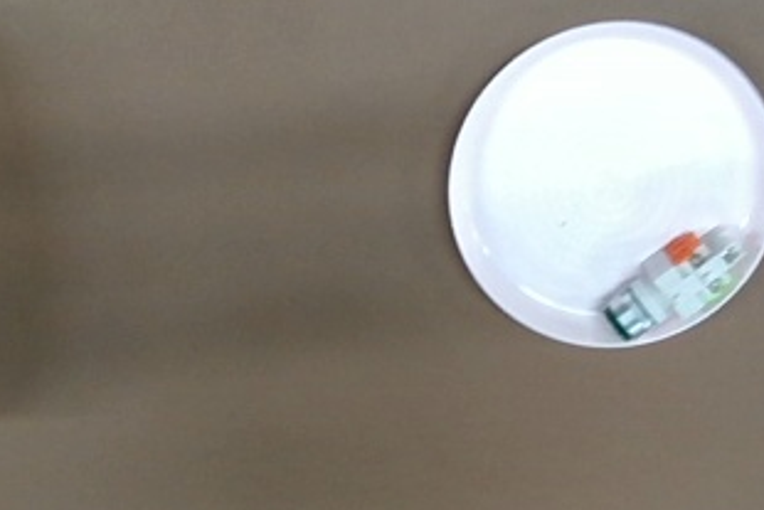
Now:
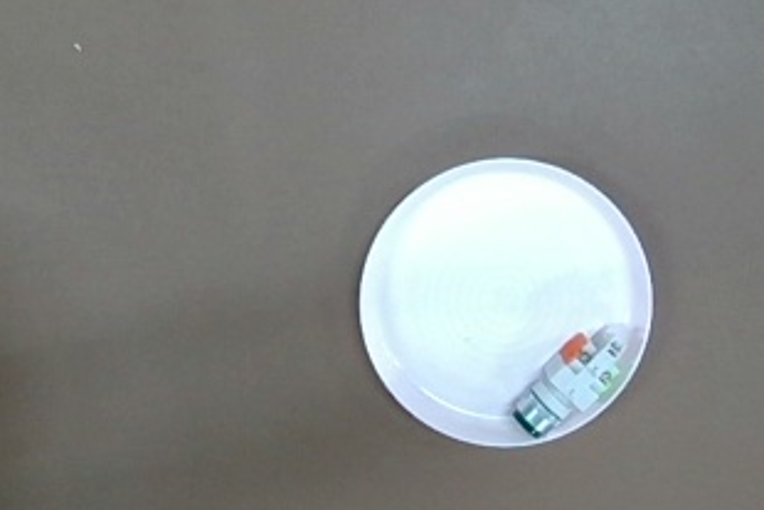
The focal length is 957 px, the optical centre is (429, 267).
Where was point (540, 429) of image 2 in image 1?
[633, 332]
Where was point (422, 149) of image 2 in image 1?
[542, 0]
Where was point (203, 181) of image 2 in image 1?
[285, 9]
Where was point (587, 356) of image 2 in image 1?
[699, 259]
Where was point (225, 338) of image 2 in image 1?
[293, 192]
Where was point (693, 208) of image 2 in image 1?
out of view
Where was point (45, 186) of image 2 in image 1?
out of view
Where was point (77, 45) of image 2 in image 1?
out of view
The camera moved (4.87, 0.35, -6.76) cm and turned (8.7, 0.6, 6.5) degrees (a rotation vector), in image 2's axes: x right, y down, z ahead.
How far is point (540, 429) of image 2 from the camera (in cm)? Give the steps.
Match in image 1: (633, 332)
Lens distortion: small
Without the rotation = (633, 332) rotated by (-8.7, -0.6, -6.5) degrees = (641, 456)
Shift in x = 641 − 540 = 101 px
Pixels from centre = 641 − 429 = 212 px
Depth = (focal length × move right − pixels from centre × move ahead) ÷ shift = (957 × 4.87 − 212 × (-6.76)) ÷ 101 = (4660.59 − (-1433.12)) ÷ 101 = 6093.71 ÷ 101 = 60.3 cm
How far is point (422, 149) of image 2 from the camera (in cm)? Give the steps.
Match in image 1: (542, 0)
Lens distortion: small
Without the rotation = (542, 0) rotated by (-8.7, -0.6, -6.5) degrees = (507, 141)
Shift in x = 507 − 422 = 85 px
Pixels from centre = 507 − 429 = 78 px
Depth = (focal length × move right − pixels from centre × move ahead) ÷ shift = (957 × 4.87 − 78 × (-6.76)) ÷ 85 = (4660.59 − (-527.28)) ÷ 85 = 5187.87 ÷ 85 = 61.0 cm
